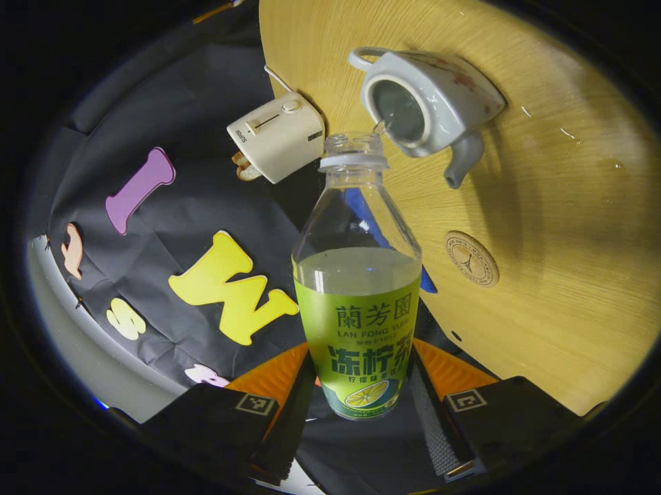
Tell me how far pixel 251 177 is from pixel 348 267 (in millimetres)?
450

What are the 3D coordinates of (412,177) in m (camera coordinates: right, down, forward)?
(0.105, -0.106, 0.258)

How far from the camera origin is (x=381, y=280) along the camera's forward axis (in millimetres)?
82

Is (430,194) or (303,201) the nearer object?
(430,194)

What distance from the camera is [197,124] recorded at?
18.29 inches

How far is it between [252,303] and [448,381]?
24.85 inches

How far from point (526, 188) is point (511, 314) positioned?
0.24 m

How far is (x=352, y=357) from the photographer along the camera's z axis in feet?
0.29

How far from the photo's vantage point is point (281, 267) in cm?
59.4

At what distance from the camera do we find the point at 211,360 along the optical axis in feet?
2.20

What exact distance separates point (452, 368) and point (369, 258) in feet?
0.27

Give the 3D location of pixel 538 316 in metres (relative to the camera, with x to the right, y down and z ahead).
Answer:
(0.257, 0.100, 0.169)

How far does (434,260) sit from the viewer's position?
1.270ft

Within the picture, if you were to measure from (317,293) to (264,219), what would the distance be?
0.51 metres

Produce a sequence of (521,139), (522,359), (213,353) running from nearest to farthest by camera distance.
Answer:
(521,139)
(522,359)
(213,353)

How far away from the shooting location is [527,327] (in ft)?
0.65

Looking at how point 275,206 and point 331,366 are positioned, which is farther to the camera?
point 275,206

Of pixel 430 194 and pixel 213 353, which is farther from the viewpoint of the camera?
pixel 213 353

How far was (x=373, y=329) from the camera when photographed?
8.5 cm

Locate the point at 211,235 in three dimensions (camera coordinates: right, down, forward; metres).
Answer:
(-0.336, -0.039, 0.552)

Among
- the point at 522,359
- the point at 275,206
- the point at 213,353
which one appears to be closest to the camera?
the point at 522,359

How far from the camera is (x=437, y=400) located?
6.3cm
